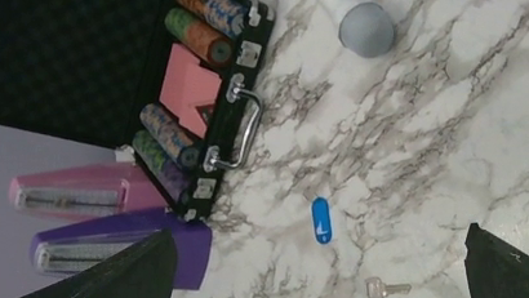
How far away is the blue tag at (320, 214) from the hand's fingertips?
Options: 0.818 metres | 1.737 metres | 3.687 metres | 0.385 metres

0.385 metres

